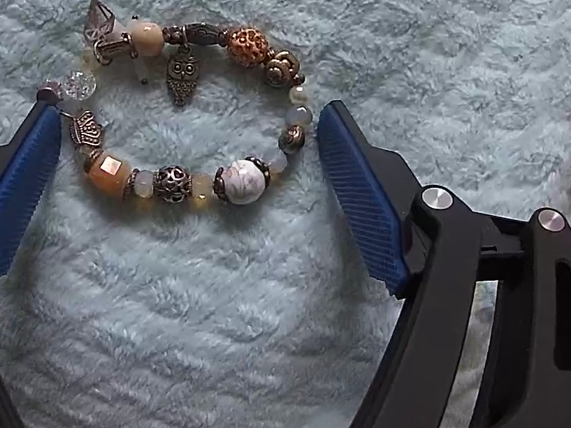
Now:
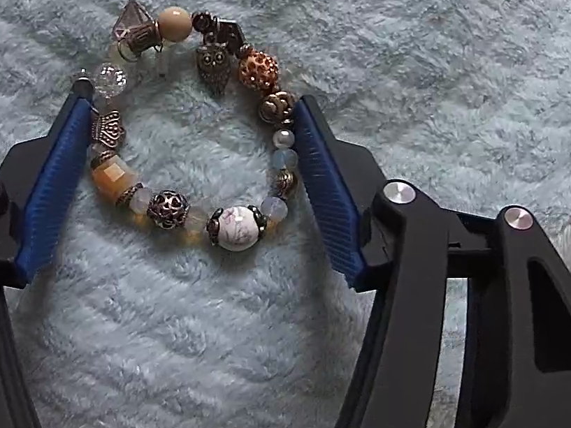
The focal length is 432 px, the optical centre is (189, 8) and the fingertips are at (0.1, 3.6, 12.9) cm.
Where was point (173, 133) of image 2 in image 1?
[145, 96]
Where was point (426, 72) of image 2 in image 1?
[399, 19]
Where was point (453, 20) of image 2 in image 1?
out of view
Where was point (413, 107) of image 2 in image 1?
[388, 55]
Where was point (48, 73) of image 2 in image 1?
[17, 45]
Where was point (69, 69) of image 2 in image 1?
[37, 38]
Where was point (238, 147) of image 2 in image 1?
[208, 107]
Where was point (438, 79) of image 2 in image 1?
[413, 25]
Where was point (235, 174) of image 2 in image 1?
[206, 133]
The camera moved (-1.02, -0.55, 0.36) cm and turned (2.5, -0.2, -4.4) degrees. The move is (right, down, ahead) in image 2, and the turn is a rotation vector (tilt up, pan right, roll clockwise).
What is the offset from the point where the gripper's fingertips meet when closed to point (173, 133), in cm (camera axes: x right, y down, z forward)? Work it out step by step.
Match in image 1: (145, 96)
Lens distortion: small
Corrected for the turn = (145, 96) rotated by (-2.5, 0.2, 4.4) degrees = (139, 112)
Disparity in x = 139 - 173 = -34 px
Pixels from centre = 139 - 189 = -50 px
Depth = (focal length * move right - pixels from centre * move ahead) / disparity = (432 * (-1.02) - (-50) * 0.36) / (-34) = (-440.64 - (-18)) / (-34) = -422.64 / (-34) = 12.4 cm
Right of the camera = (x - centre x) * depth / focal length = (173 - 189) * 12.4 / 432 = -0.5 cm
Down from the camera = (y - centre y) * depth / focal length = (133 - 8) * 12.4 / 432 = 3.6 cm
From the fingertips = (right, down, depth) - fingertips = (-0.5, 3.6, 12.4) - (0.1, 3.6, 12.9) = (-0.6, 0.0, -0.5) cm
Would the fingertips close on that exact spot? yes
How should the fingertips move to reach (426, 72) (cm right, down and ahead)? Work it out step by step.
Match in image 1: (399, 19)
Lens distortion: too large to triangulate
Estimated depth: about 11.7 cm
Right of the camera: about 7.3 cm
Down from the camera: about 2.0 cm
From the fingertips = (right, down, depth) - fingertips = (7.3, 2.0, 11.7) - (0.1, 3.6, 12.9) = (7.2, -1.6, -1.2) cm
Would the fingertips close on that exact spot? no
